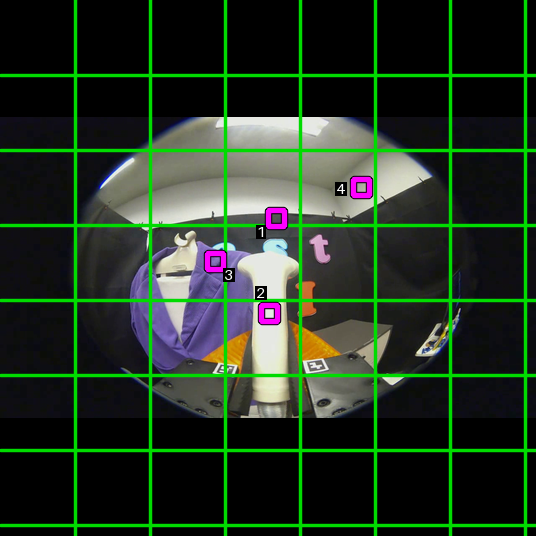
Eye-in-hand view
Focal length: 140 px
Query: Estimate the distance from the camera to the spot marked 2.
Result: 12 cm
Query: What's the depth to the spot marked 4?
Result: 128 cm
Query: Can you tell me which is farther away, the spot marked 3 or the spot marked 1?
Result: the spot marked 1
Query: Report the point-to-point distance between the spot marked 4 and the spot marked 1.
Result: 158 cm
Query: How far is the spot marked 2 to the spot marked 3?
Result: 26 cm
